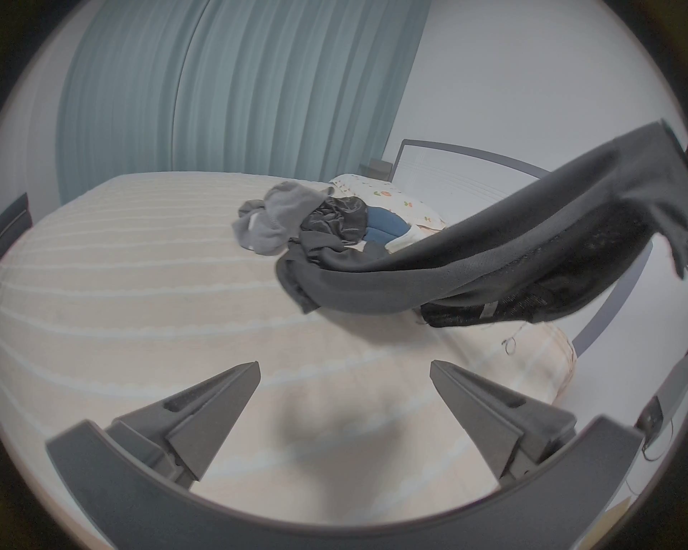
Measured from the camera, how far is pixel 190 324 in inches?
7.45

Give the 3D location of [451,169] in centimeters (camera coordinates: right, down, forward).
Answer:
(56.5, -55.0, 80.6)

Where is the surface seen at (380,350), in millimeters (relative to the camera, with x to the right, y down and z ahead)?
(51, 103, 239)

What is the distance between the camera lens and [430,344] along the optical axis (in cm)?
26.8

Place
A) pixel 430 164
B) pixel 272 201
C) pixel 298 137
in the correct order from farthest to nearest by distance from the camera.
pixel 298 137 → pixel 430 164 → pixel 272 201

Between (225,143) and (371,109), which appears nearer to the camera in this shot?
(225,143)

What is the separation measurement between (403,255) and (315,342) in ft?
0.492

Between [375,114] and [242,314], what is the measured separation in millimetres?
1763

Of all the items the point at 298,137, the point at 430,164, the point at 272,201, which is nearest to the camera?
the point at 272,201

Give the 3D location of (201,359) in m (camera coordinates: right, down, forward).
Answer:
(-0.157, 0.094, 0.163)

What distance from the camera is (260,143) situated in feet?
3.668

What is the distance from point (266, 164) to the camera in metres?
1.227

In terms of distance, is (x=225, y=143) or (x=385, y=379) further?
(x=225, y=143)

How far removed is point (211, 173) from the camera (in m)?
0.887

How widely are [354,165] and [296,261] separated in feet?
5.096

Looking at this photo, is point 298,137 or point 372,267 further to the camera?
point 298,137

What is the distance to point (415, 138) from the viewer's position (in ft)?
3.491

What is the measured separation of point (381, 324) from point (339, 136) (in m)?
1.561

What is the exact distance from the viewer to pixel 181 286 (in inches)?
9.00

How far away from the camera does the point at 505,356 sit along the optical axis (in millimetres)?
273

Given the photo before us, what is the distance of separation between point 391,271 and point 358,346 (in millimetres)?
113

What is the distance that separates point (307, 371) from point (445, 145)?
3.962 ft

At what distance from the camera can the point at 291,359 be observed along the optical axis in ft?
0.654
